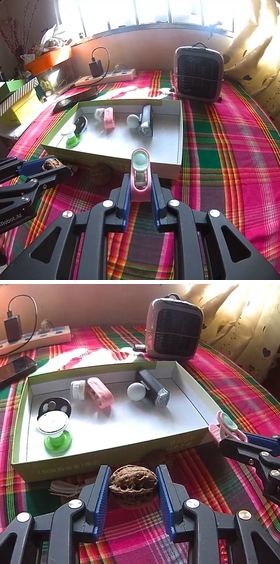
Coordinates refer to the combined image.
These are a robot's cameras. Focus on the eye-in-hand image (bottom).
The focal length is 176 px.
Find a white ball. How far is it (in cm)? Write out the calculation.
Pixel: (136, 391)
Endpoints: (127, 395), (146, 388)
Size in pixels = √((146 − 127)² + (395 − 388)²) = 20 px
Physical size ≈ 2.8 cm
Distance from the camera = focal length × physical size / size in pixels = 176 × 2.8 / 20 = 24.6 cm
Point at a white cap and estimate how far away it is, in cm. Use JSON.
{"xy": [78, 389], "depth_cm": 22.0}
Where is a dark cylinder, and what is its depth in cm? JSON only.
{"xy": [153, 389], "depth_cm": 23.7}
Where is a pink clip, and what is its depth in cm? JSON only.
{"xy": [100, 391], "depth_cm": 22.2}
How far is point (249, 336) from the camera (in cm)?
57.5
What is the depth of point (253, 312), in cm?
50.2
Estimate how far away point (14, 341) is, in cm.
34.1
